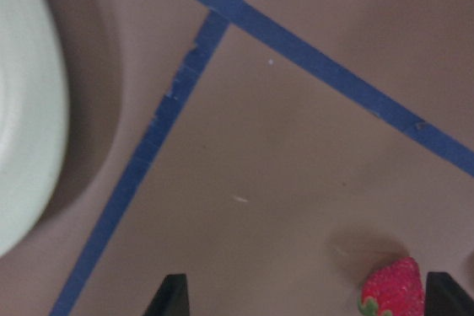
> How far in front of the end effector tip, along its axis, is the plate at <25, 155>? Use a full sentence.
The approach depth from the fingertips to the plate at <25, 155> is about 2 cm.
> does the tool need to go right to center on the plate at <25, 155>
No.
